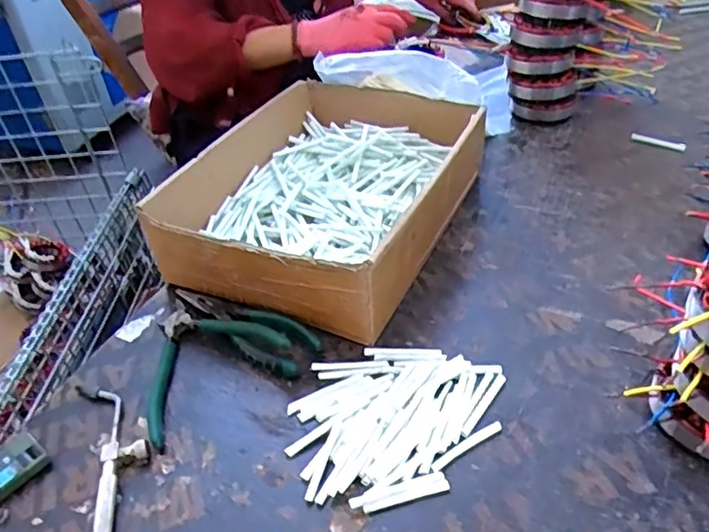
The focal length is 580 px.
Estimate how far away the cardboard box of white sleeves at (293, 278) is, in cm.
61.8
